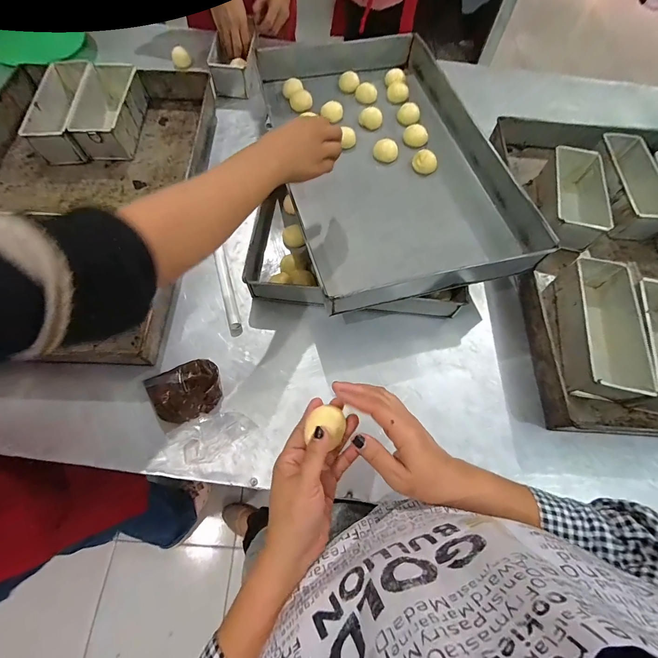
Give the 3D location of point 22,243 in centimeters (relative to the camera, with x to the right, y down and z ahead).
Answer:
(-21.0, -5.8, 22.7)

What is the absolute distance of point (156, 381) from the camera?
0.485 meters

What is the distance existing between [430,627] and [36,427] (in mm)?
577

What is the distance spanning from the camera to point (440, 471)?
31.7 cm

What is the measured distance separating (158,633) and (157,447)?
1.139 metres

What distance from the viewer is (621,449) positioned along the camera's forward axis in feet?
1.663

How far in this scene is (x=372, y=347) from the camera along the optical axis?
21.87 inches

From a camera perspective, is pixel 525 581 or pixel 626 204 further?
pixel 626 204

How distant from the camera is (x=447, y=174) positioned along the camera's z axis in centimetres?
64.0

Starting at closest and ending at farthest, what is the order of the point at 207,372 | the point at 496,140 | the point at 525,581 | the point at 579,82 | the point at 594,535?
the point at 525,581
the point at 594,535
the point at 207,372
the point at 496,140
the point at 579,82

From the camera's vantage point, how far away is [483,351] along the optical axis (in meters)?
0.556

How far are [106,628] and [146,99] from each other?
5.136ft

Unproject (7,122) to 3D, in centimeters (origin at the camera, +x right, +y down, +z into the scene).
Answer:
(-67.5, -43.4, 69.9)

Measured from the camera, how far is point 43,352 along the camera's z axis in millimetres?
258

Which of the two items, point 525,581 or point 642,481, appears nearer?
point 525,581

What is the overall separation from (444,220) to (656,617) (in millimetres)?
563

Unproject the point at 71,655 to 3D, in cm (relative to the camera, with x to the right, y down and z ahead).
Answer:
(-80.0, 101.4, 103.2)

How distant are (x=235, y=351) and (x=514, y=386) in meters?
0.476

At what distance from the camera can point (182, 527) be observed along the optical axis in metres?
1.110

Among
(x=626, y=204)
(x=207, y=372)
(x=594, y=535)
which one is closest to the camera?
(x=594, y=535)

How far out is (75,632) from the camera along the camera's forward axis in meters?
1.050

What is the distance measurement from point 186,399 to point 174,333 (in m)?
0.150

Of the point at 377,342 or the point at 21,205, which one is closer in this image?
the point at 377,342
